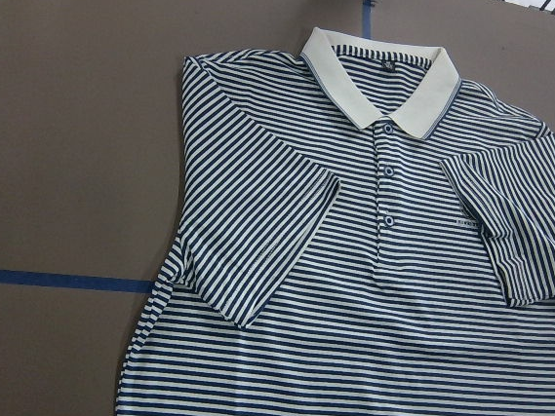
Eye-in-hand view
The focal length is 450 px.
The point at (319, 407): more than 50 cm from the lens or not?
no

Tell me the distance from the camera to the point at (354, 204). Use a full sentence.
The range from the camera to the point at (354, 204) is 42.9 cm.

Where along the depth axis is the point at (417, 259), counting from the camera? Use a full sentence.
Measured from the camera, the point at (417, 259) is 42.6 cm away.

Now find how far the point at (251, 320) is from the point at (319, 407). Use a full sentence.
In the real scene, the point at (319, 407) and the point at (251, 320) are separated by 8.8 cm, point to point.

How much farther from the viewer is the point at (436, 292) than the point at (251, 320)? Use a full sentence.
The point at (436, 292) is farther from the camera than the point at (251, 320) by 5.6 cm.

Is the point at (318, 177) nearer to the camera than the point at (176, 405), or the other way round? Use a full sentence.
In the depth comparison of the point at (176, 405) and the point at (318, 177), the closer one is the point at (176, 405).

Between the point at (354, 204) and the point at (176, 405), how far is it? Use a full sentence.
The direct distance between the point at (176, 405) and the point at (354, 204) works out to 23.1 cm.

